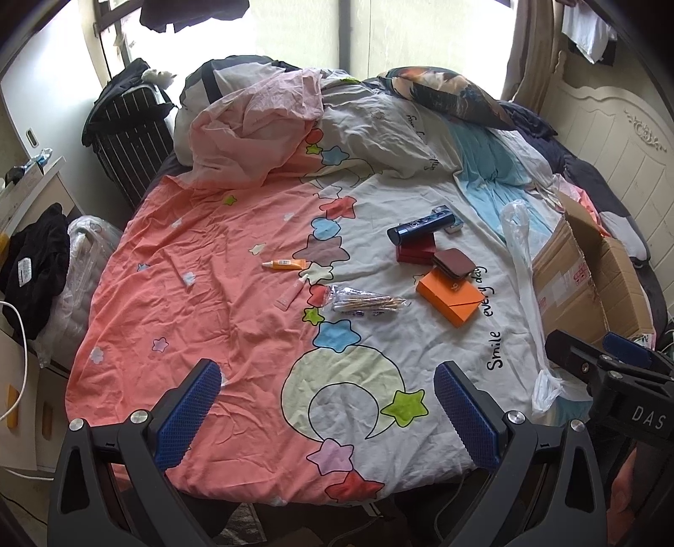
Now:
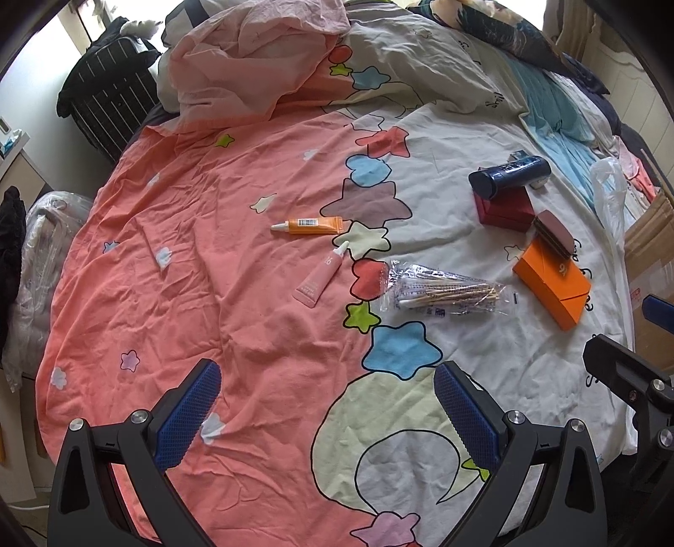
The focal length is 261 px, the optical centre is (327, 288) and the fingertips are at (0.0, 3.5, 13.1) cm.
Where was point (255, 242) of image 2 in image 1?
[252, 273]
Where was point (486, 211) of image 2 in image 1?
[399, 253]
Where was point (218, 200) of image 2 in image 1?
[227, 244]
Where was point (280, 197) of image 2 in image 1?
[268, 245]
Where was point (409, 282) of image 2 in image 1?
[341, 297]
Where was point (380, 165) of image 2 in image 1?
[333, 225]
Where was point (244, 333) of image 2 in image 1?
[244, 324]
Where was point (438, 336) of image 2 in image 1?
[359, 328]
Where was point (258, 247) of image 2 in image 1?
[253, 275]
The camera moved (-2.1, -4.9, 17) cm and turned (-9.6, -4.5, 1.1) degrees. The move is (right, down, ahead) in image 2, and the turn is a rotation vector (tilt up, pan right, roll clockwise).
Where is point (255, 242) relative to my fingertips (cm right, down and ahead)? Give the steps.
Same point in image 1: (252, 273)
Lens distortion: too large to triangulate
Estimated depth ≈ 25.8 cm
Right of the camera ≈ -7.4 cm
Down from the camera ≈ -4.7 cm
From the fingertips = (right, down, depth) - fingertips = (-7.4, -4.7, 25.8) - (0.0, 3.5, 13.1) = (-7.4, -8.2, 12.7) cm
Between the fingers? no
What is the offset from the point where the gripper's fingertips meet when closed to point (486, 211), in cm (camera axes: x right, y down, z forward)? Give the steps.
Same point in image 1: (399, 253)
Lens distortion: too large to triangulate
Estimated depth ≈ 24.4 cm
Right of the camera ≈ 17.9 cm
Down from the camera ≈ -8.7 cm
From the fingertips = (right, down, depth) - fingertips = (17.9, -8.7, 24.4) - (0.0, 3.5, 13.1) = (17.9, -12.2, 11.3) cm
Between the fingers? no
